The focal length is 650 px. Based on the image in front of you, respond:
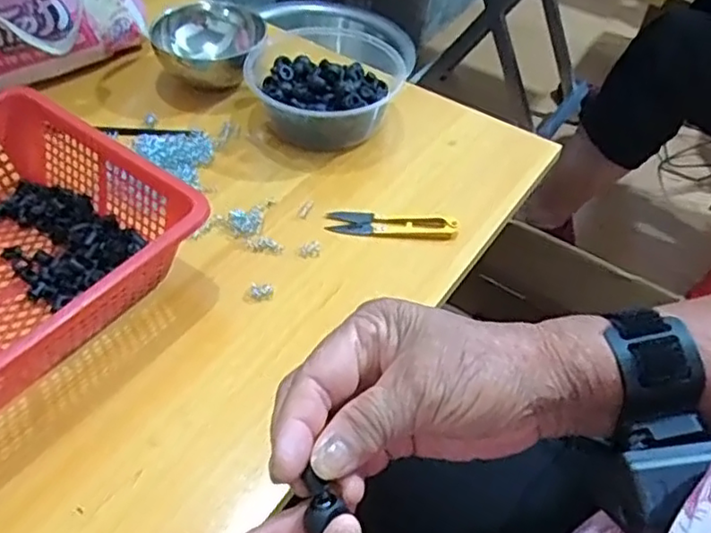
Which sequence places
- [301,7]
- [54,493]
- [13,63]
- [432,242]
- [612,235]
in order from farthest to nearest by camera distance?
1. [612,235]
2. [301,7]
3. [13,63]
4. [432,242]
5. [54,493]

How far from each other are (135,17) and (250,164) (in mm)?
221

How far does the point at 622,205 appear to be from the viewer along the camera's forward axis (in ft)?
3.713

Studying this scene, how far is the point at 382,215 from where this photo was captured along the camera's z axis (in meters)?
0.541

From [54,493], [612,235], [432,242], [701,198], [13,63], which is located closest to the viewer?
[54,493]

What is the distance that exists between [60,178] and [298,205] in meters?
0.193

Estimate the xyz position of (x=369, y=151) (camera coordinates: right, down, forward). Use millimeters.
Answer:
(13, -105, 595)

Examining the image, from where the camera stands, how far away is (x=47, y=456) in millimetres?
391

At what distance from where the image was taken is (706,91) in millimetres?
866

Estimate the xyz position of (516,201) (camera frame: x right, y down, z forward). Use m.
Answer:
(0.136, -0.055, 0.551)

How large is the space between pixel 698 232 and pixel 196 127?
3.448 ft

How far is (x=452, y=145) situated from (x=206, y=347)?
30.2 centimetres

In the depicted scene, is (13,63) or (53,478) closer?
(53,478)

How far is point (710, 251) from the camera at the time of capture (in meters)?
1.225

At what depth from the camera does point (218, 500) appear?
38.3 centimetres

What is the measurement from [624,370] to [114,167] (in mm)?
375

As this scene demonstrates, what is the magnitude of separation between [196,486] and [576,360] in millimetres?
237

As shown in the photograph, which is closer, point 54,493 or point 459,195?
point 54,493

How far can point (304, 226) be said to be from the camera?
0.527 metres

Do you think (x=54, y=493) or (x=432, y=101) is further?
(x=432, y=101)

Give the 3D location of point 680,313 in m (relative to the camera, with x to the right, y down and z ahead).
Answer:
(0.148, 0.021, 0.296)

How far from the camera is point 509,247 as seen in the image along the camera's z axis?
2.964 feet

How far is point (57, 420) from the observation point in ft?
1.342
